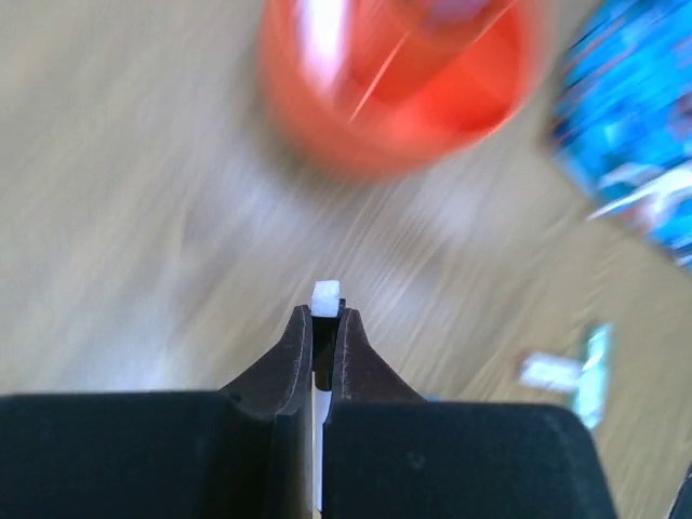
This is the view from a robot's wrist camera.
[request] Quick one: pixel [535, 251] nearer the lens than pixel [48, 217]? Write 1 for yes and 0 for no.
[reply] 0
[request] Quick one: pixel [80, 203] nearer the lens than pixel [580, 377]? Write 1 for yes and 0 for no.
[reply] 1
[request] Quick one: pixel [529, 396] nearer the lens than pixel [492, 104]? Write 1 for yes and 0 for no.
[reply] 0
[request] Tell me the distance between the camera and pixel [407, 290]. Answer in meters.
[reply] 0.305 m.
[request] Distance from pixel [535, 251] to pixel [580, 377]? Answer in meters.
[reply] 0.107 m.
[request] distance pixel [492, 104] and pixel [80, 203]
Answer in meters.
[reply] 0.246 m.
[request] Any idea how far pixel [529, 396] is from pixel [48, 217]? Answer in meters.
[reply] 0.355 m.
